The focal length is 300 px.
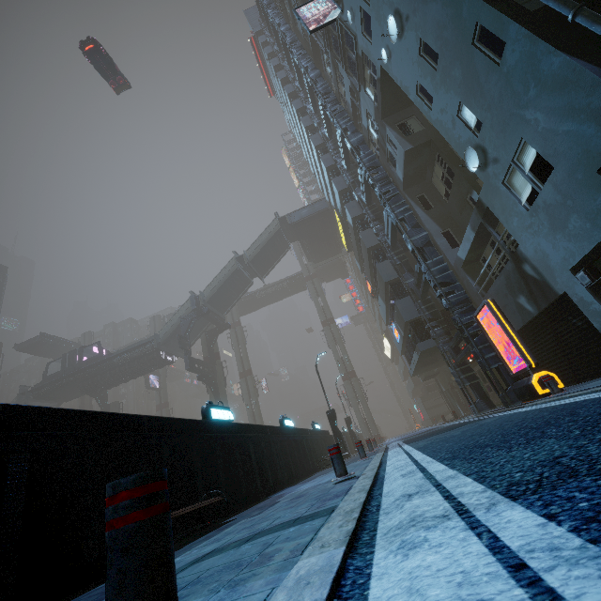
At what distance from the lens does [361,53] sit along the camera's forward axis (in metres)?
16.6

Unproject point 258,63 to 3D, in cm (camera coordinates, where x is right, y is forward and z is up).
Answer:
(-582, 4184, 3302)

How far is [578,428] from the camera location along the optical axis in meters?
2.67

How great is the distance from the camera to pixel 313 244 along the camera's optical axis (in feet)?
139

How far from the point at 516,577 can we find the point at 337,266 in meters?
53.6

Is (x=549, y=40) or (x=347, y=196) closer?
(x=549, y=40)

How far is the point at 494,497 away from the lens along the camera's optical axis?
1.60 metres

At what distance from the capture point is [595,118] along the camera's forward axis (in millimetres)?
6336

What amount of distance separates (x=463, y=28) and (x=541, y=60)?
3180 millimetres

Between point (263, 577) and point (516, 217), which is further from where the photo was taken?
point (516, 217)

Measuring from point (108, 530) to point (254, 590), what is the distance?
0.79 m

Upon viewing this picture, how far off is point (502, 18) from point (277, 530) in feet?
38.0

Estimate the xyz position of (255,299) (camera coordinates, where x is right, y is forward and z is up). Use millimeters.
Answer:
(-8336, 56156, 263)

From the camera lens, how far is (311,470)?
42.7 ft

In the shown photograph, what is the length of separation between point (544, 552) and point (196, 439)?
251 inches

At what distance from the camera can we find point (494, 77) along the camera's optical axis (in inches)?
333

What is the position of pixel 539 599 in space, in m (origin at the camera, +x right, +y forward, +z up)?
(0.58, 0.72, -0.72)

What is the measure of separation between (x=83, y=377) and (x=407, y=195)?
40.7 meters

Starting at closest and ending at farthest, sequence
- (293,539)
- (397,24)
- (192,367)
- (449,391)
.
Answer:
(293,539) < (397,24) < (449,391) < (192,367)

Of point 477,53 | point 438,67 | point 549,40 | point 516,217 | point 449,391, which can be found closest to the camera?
point 549,40

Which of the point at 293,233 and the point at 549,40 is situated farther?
the point at 293,233

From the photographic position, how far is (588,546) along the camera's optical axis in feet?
2.86

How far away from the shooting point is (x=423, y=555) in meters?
1.19
